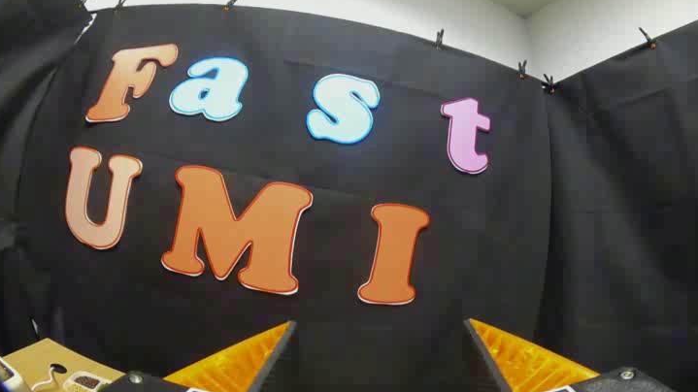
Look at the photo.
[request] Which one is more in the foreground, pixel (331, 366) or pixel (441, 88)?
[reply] Pixel (331, 366)
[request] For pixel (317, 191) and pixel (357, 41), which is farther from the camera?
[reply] Pixel (357, 41)
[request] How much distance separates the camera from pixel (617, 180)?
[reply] Approximately 72.8 centimetres
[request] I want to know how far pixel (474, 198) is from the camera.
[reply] Approximately 87.5 centimetres
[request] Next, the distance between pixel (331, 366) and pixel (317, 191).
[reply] Approximately 51.5 centimetres
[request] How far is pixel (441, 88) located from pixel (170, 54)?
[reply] Approximately 91.7 centimetres
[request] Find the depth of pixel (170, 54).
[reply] Approximately 82.8 centimetres
